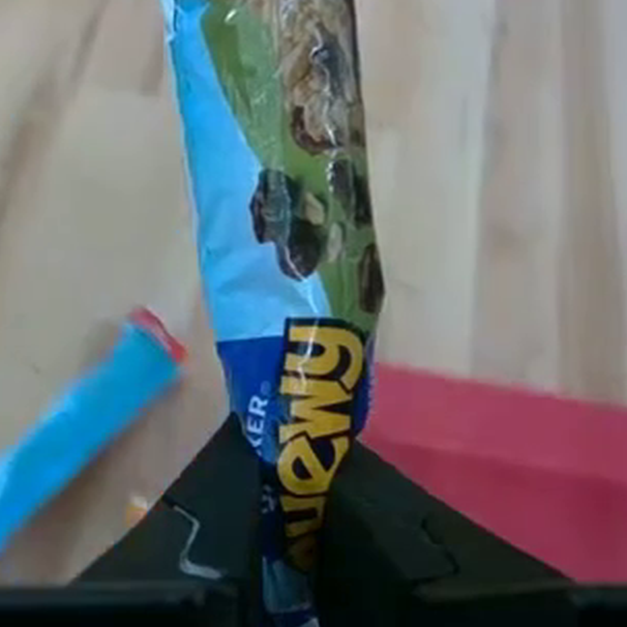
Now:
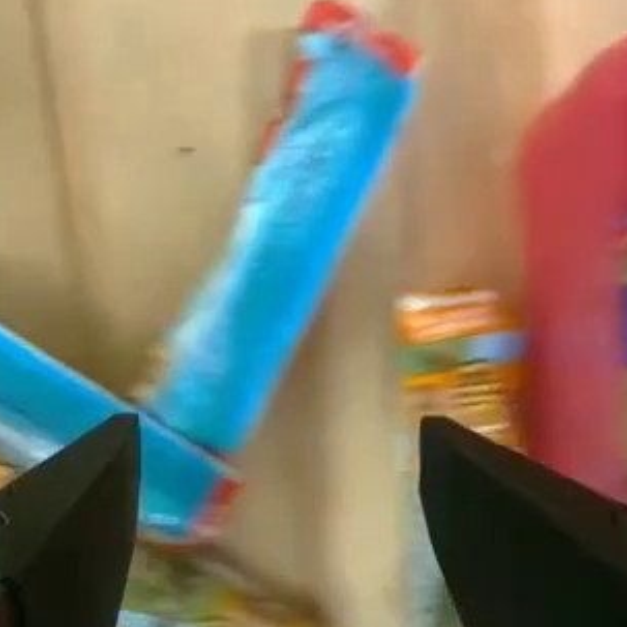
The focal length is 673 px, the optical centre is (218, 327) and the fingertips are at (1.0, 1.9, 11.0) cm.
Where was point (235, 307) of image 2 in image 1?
[16, 460]
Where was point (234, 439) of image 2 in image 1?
out of view
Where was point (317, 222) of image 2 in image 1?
[86, 420]
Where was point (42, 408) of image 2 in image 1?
out of view
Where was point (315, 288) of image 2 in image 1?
[70, 464]
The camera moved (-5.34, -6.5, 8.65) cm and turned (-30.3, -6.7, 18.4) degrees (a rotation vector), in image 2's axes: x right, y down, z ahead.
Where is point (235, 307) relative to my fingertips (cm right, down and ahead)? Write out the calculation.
Match in image 1: (16, 460)
Lens distortion: small
With the camera's turn undone = (16, 460) rotated by (30.3, 6.7, -18.4) degrees = (91, 147)
Parallax in y = 147 - 307 = -160 px
Pixels from centre = 147 - 327 = -180 px
Depth = (focal length * move down - pixels from centre * move ahead) / parallax = (673 * (-6.5) - (-180) * 8.65) / (-160) = (-4374.5 - (-1557)) / (-160) = -2817.5 / (-160) = 17.6 cm
Right of the camera = (x - centre x) * depth / focal length = (235 - 218) * 17.6 / 673 = 0.4 cm
Down from the camera = (y - centre y) * depth / focal length = (307 - 327) * 17.6 / 673 = -0.5 cm
From the fingertips = (right, down, depth) - fingertips = (0.4, -0.5, 17.6) - (1.0, 1.9, 11.0) = (-0.6, -2.4, 6.6) cm
Between the fingers? no
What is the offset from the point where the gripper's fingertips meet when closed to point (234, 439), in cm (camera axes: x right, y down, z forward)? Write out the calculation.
Match in image 1: out of view, so can't triangulate
Depth by eye ~ 18.6 cm
Right of the camera = (x - centre x) * depth / focal length = (234 - 218) * 18.6 / 673 = 0.4 cm
Down from the camera = (y - centre y) * depth / focal length = (439 - 327) * 18.6 / 673 = 3.1 cm
From the fingertips = (right, down, depth) - fingertips = (0.4, 3.1, 18.6) - (1.0, 1.9, 11.0) = (-0.6, 1.2, 7.6) cm
Between the fingers? no
